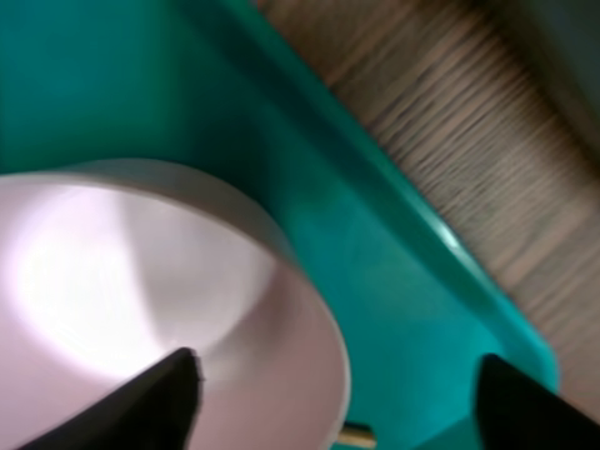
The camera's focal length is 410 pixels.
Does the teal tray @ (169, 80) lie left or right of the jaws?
Left.
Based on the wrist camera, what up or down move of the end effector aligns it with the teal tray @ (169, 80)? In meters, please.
Up by 0.059 meters.
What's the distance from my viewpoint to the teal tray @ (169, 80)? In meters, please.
0.116 meters.
